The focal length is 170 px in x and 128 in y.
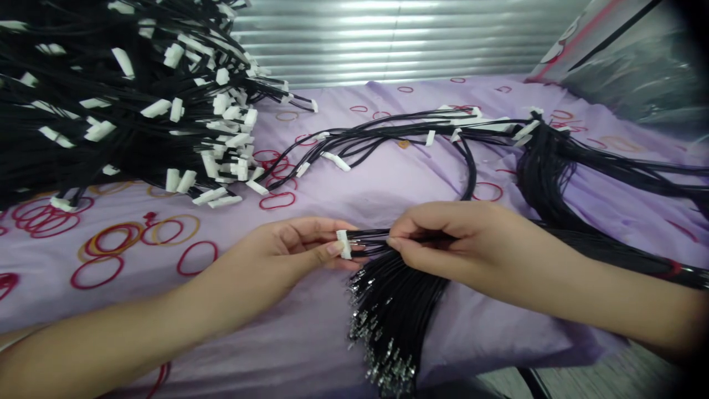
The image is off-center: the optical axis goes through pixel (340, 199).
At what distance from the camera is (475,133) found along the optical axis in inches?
10.99

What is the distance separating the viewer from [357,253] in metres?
0.148

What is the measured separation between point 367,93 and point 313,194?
361mm

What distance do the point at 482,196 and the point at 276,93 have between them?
360mm

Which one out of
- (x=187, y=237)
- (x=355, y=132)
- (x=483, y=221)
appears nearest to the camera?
(x=483, y=221)

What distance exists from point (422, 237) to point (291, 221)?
0.101m

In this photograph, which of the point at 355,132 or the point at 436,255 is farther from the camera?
the point at 355,132

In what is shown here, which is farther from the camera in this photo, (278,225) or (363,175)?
(363,175)

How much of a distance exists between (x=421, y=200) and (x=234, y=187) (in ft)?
0.748

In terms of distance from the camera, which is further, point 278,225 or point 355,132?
point 355,132

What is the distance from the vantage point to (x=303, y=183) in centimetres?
22.3

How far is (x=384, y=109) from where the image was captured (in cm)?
33.7

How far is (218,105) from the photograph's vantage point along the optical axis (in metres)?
0.195

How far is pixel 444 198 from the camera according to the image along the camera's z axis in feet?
0.677

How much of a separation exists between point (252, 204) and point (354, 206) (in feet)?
0.384

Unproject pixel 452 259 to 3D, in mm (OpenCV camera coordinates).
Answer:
(65, 46, 101)

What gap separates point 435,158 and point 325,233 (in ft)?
0.693

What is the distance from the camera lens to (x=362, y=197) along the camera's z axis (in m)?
0.204

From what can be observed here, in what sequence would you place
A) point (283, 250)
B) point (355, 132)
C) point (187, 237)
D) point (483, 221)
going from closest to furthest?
point (483, 221), point (283, 250), point (187, 237), point (355, 132)

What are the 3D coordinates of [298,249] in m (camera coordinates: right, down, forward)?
(-0.036, 0.057, 0.149)

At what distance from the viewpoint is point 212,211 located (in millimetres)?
197

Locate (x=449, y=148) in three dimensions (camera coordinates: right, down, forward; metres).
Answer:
(0.166, -0.102, 0.266)

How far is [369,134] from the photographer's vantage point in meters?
0.285
